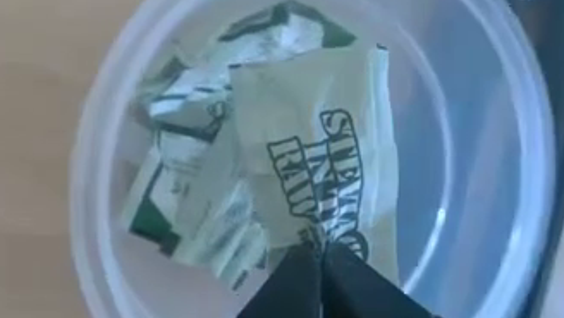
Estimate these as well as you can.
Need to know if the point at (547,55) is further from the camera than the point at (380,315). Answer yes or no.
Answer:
yes
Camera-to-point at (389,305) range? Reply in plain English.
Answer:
Around 7.8 cm.
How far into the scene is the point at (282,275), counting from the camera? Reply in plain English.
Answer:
Estimated at 8.8 cm.
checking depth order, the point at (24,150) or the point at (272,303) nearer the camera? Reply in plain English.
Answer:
I'd say the point at (272,303).
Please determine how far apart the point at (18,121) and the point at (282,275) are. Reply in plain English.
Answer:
About 11.0 cm apart.
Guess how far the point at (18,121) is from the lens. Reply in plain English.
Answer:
Around 16.0 cm.
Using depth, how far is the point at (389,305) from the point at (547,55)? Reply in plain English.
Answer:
Best guess: 18.4 cm.
